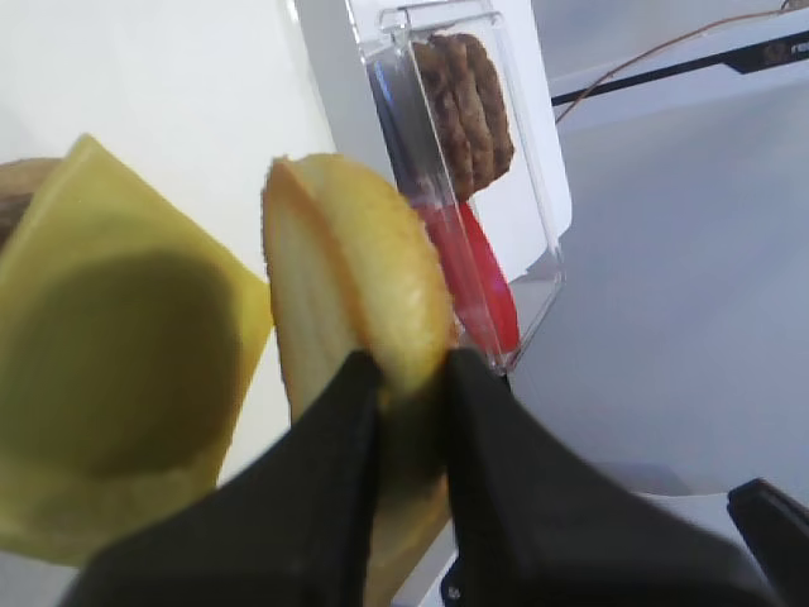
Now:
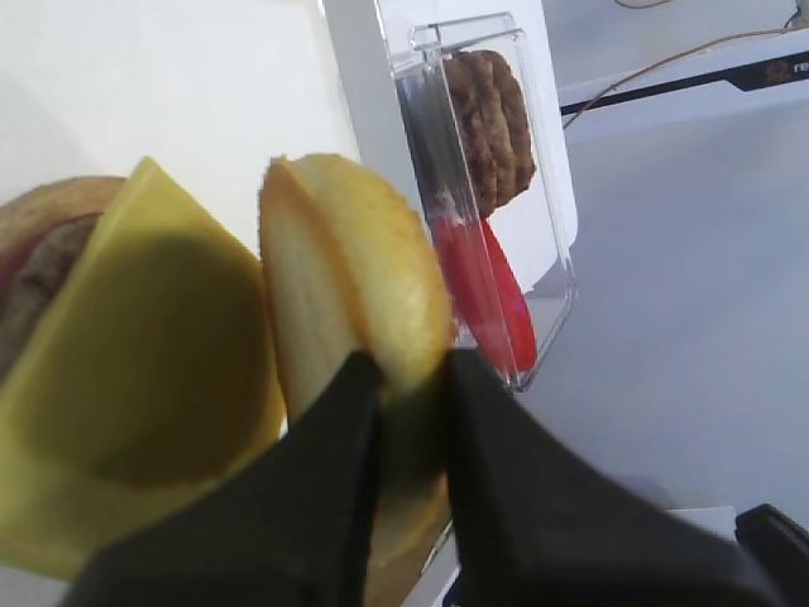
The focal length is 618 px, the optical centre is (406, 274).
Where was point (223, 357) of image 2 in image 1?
[175, 335]
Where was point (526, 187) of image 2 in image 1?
[506, 169]
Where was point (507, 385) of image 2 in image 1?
[492, 367]
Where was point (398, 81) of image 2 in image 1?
[369, 66]
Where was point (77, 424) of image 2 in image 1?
[16, 399]
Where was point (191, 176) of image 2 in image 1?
[152, 161]
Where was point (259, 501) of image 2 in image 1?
on the gripper
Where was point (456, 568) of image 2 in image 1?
[454, 553]
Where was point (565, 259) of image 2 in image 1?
[555, 248]
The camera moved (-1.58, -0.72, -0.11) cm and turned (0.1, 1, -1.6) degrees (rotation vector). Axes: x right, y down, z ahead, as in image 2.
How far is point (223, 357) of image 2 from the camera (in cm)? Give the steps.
Same point in image 1: (175, 335)
Lens distortion: small
Without the rotation = (175, 335) rotated by (-0.1, -1, 1.6) degrees = (161, 330)
Disparity in x = 161 - 223 = -62 px
Pixels from centre = 161 - 406 = -245 px
Depth = (focal length * move right - pixels from centre * move ahead) / disparity = (618 * (-1.58) - (-245) * (-0.11)) / (-62) = (-976.44 - 26.95) / (-62) = -1003.39 / (-62) = 16.2 cm
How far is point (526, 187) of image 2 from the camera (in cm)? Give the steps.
Same point in image 1: (506, 169)
Lens distortion: small
Without the rotation = (506, 169) rotated by (-0.1, -1, 1.6) degrees = (498, 173)
Disparity in x = 498 - 526 = -28 px
Pixels from centre = 498 - 406 = 92 px
Depth = (focal length * move right - pixels from centre * move ahead) / disparity = (618 * (-1.58) - 92 * (-0.11)) / (-28) = (-976.44 - (-10.12)) / (-28) = -966.32 / (-28) = 34.5 cm
